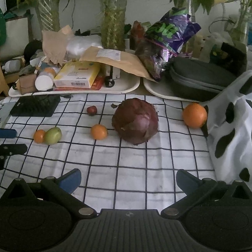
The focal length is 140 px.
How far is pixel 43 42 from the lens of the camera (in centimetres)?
30.6

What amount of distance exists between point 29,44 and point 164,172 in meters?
0.94

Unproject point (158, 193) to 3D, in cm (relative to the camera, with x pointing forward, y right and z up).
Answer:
(20.0, 4.9, -10.1)

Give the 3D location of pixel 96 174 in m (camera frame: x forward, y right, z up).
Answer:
(0.220, -0.047, -0.077)

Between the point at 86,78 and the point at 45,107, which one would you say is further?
the point at 86,78

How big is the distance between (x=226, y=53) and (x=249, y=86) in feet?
0.69

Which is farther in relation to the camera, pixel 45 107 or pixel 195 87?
pixel 45 107

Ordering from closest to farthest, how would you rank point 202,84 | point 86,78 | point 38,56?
point 202,84 < point 86,78 < point 38,56

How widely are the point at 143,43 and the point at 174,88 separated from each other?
156 mm

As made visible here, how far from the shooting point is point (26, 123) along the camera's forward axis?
0.29 m

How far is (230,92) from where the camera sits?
23.8cm

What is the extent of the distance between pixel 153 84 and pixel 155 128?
0.17 m

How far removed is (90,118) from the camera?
11.74 inches

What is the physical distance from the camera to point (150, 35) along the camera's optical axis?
32.1cm

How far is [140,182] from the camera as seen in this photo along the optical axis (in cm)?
21.2

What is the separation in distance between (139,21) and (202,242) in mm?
916

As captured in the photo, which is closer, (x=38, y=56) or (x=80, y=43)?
(x=80, y=43)

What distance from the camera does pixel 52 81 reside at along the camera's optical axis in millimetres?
343

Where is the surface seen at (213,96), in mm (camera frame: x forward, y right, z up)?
(287, 200, 70)

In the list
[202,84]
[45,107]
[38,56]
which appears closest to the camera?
[202,84]

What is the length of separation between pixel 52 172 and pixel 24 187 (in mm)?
176

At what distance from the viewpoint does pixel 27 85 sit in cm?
32.9

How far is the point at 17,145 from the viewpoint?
0.19 meters
